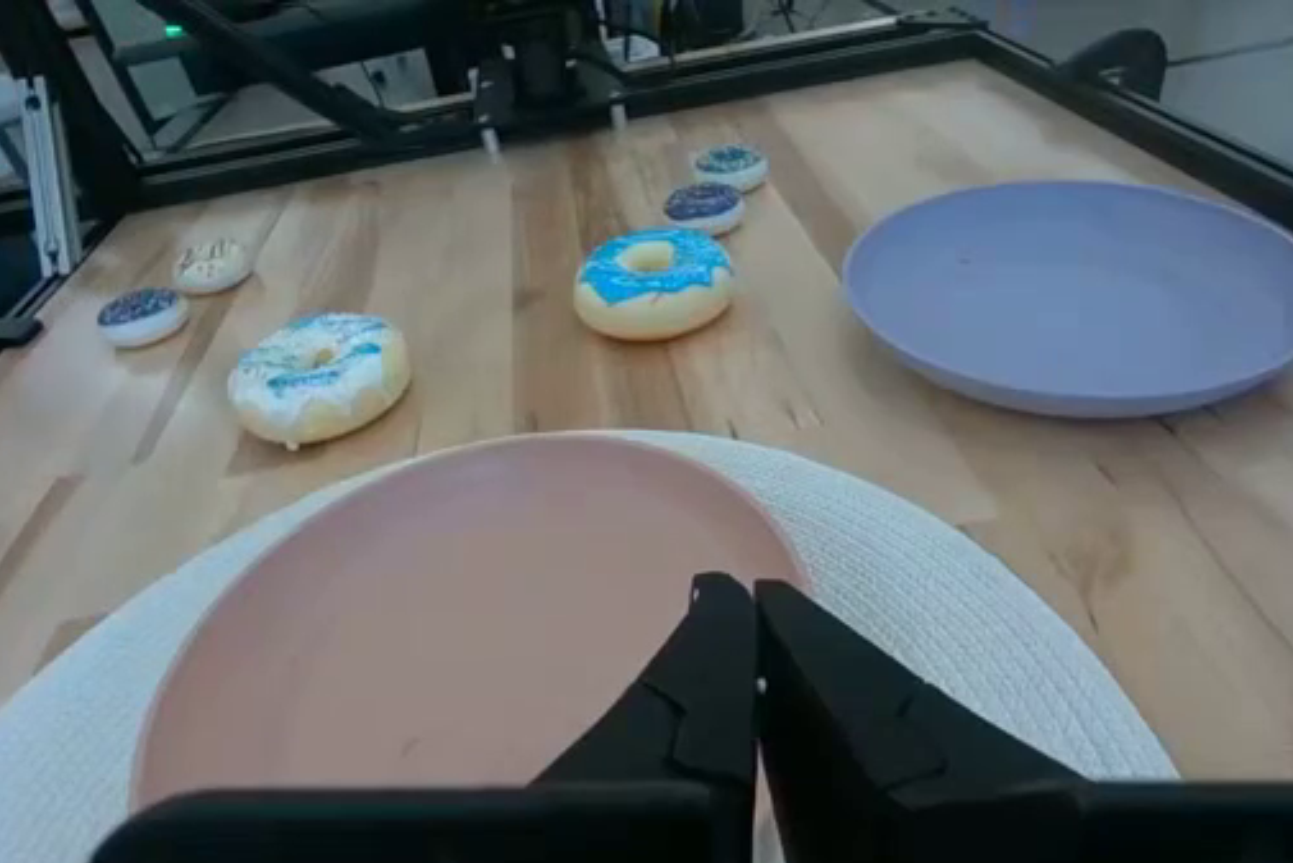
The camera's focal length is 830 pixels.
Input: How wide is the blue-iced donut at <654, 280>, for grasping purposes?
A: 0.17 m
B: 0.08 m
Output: B
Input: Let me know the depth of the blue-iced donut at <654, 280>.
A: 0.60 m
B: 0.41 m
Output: B
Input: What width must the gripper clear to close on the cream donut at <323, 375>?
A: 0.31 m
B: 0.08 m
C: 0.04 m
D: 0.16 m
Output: B
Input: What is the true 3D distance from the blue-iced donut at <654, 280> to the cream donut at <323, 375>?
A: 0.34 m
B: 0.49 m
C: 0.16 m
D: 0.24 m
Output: C
